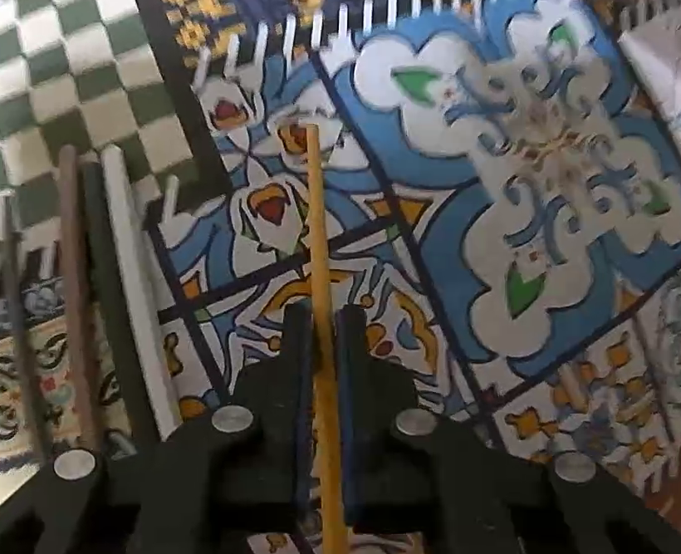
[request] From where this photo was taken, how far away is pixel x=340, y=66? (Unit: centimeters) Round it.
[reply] 15
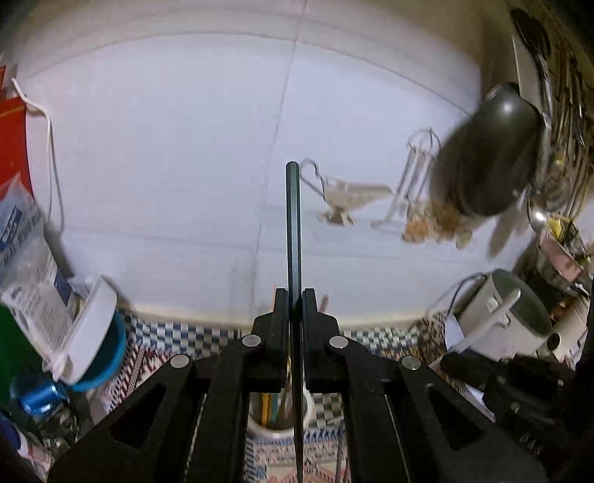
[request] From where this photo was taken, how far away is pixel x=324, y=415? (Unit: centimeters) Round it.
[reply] 30
